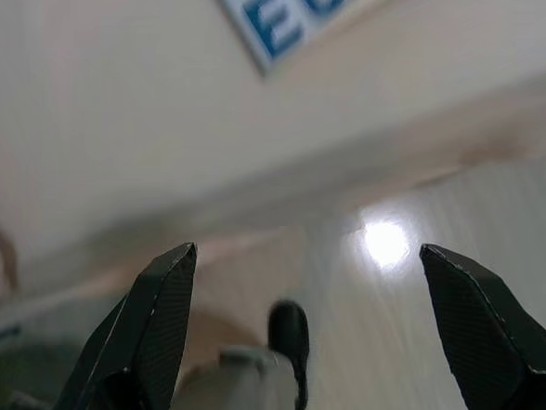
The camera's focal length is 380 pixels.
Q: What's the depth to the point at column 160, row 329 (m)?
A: 0.080 meters.
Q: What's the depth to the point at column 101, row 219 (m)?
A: 0.248 meters.
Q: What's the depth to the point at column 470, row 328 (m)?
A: 0.083 meters.
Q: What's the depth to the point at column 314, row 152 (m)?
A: 0.251 meters.
